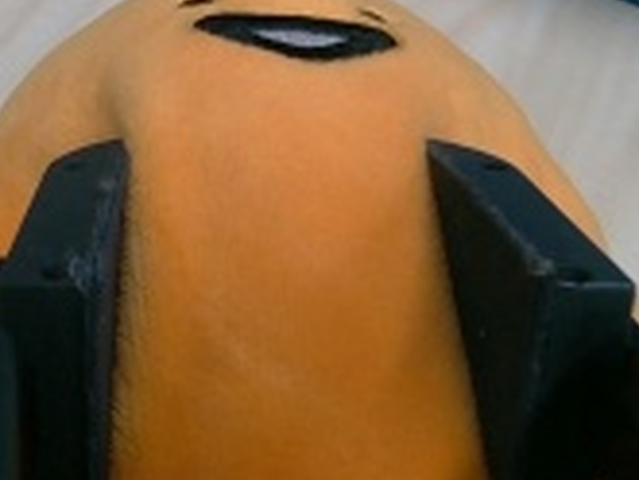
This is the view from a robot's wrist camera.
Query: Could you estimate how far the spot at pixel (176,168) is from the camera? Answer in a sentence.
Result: The camera depth at the spot at pixel (176,168) is 0.091 m.
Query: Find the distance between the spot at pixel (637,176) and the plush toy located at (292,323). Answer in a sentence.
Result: The 3D distance between the spot at pixel (637,176) and the plush toy located at (292,323) comes to 0.200 m.
